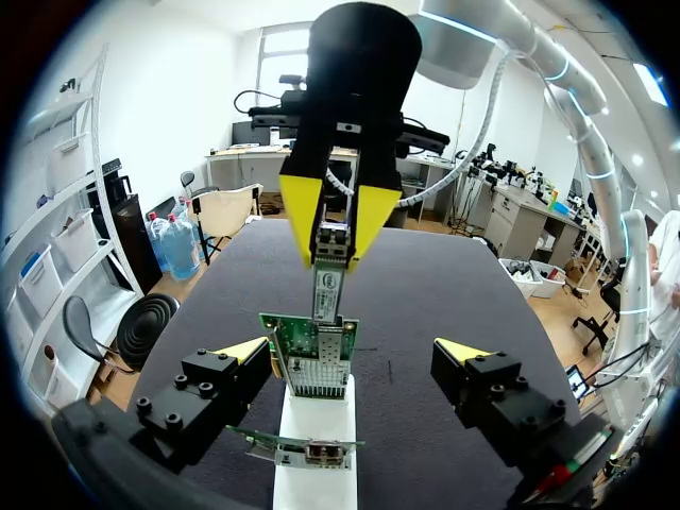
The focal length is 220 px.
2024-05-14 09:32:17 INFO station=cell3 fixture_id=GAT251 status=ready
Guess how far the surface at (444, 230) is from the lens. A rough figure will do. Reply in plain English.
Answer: The surface at (444, 230) sits about 2.57 meters away.
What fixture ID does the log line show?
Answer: GAT251
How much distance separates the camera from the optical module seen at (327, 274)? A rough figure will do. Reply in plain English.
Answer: 0.12 meters from the camera.
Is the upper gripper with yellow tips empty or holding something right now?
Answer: It's holding a slim silver module between its tips.
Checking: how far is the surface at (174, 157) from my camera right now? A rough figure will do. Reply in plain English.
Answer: Roughly 1.59 meters.
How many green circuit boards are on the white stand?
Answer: Two
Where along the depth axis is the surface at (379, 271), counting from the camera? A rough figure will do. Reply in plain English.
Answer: Roughly 0.43 meters from the viewpoint.
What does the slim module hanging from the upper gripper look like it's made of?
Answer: Metal
